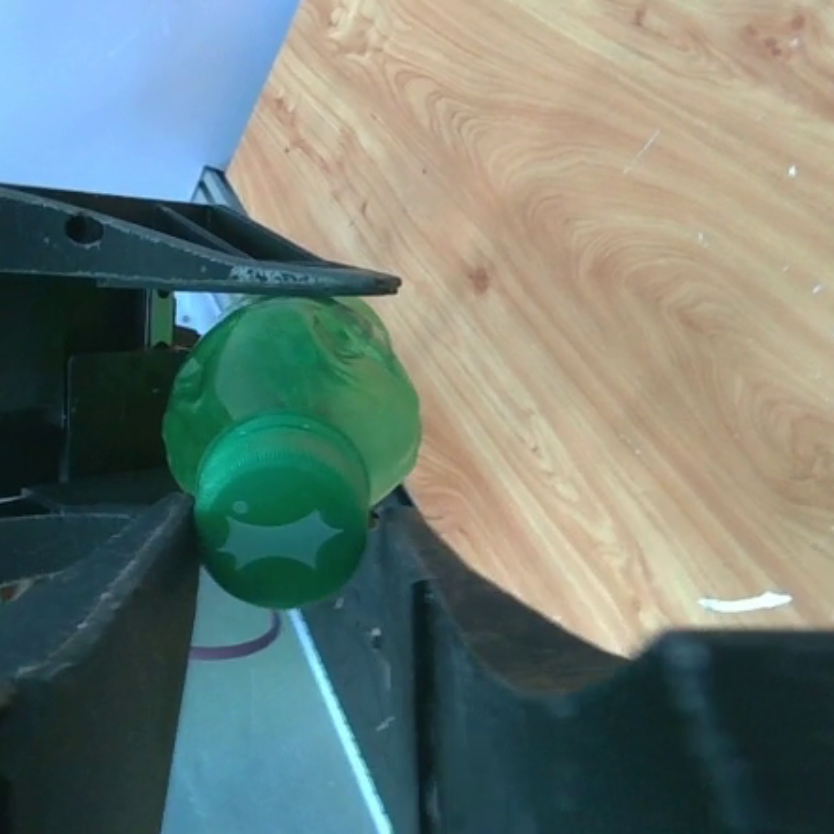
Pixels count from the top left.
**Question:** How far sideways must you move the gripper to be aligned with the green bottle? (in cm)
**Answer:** right by 0.1 centimeters

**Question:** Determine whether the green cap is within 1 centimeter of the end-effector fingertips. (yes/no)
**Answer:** no

